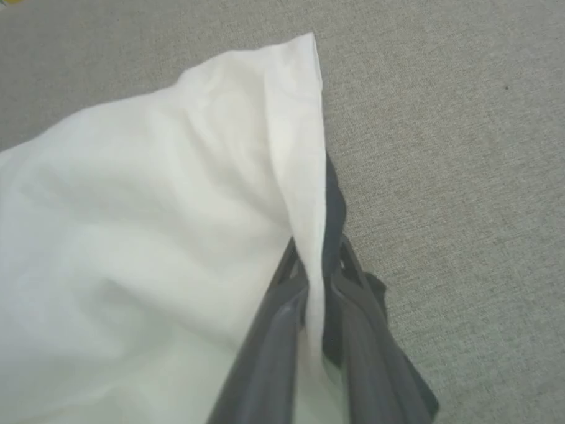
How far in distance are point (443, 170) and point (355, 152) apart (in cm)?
4.6

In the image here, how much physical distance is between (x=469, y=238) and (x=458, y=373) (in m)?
0.060

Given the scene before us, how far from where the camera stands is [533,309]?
0.125 metres

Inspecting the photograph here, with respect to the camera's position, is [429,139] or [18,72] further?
[18,72]

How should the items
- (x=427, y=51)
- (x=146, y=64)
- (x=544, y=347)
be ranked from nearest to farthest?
(x=544, y=347) < (x=427, y=51) < (x=146, y=64)

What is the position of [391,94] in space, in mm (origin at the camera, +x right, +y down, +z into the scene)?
(62, -67, 169)

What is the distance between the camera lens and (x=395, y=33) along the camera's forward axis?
0.183 meters

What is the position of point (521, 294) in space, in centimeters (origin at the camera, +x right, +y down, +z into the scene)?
(10.8, 3.7, 12.8)

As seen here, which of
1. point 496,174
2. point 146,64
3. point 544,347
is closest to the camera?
point 544,347

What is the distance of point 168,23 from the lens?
0.702 ft

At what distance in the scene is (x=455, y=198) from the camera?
0.145m

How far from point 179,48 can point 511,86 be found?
203 mm

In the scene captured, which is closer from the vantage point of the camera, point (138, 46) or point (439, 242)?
point (439, 242)

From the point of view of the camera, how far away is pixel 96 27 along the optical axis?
0.226 m

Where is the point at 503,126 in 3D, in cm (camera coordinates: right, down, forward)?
(11.8, -4.6, 15.2)

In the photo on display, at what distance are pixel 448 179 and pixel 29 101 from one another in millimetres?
265

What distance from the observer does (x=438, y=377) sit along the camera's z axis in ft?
0.412

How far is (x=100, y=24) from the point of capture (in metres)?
0.226

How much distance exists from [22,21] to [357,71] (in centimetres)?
26.5

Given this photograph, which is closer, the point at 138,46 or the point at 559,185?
the point at 559,185

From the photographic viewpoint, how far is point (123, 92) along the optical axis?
0.197 meters

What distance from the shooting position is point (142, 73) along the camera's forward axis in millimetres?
201

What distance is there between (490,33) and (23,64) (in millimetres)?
315
